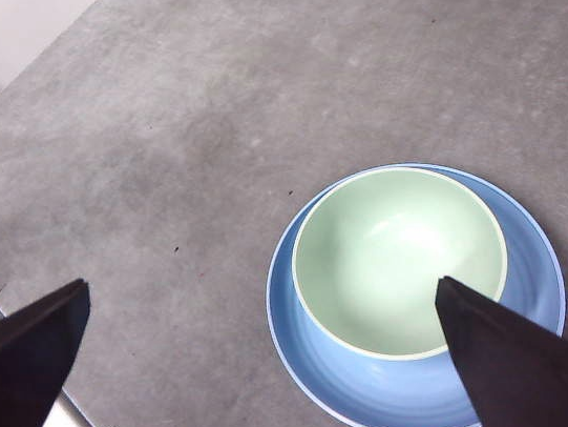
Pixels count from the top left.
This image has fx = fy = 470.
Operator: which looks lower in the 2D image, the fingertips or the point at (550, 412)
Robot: the point at (550, 412)
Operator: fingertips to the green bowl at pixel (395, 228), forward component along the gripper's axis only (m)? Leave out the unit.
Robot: 0.234
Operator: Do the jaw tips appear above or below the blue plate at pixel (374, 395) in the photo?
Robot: above
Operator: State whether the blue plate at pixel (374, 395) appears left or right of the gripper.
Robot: right
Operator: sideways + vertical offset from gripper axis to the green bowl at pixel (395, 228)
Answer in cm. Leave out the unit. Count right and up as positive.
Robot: [+10.6, -10.2]
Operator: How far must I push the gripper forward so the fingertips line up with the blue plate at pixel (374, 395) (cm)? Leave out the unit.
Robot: 13.9
